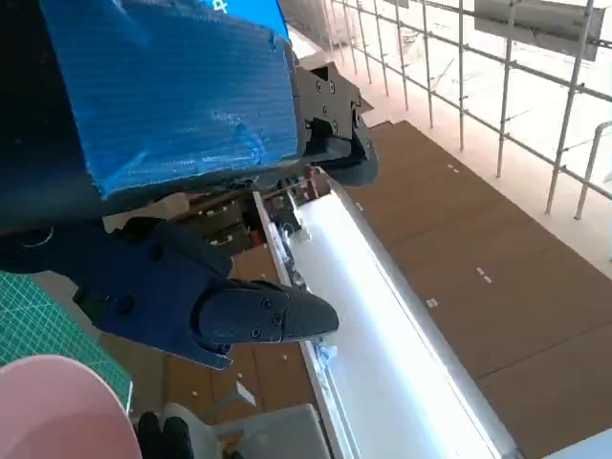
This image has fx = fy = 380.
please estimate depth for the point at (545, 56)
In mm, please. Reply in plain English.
The point at (545, 56) appears at a camera distance of 2472 mm.
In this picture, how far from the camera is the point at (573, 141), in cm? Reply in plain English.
Measured from the camera, the point at (573, 141) is 249.6 cm away.
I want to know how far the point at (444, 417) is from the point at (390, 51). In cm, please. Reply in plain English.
The real-world distance between the point at (444, 417) and the point at (390, 51) is approximately 379.6 cm.
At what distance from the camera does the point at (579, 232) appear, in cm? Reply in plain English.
The camera sees the point at (579, 232) at a depth of 237.7 cm.
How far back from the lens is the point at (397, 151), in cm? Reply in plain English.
The z-distance from the camera to the point at (397, 151) is 298.8 cm.
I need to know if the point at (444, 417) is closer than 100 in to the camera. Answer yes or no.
Yes
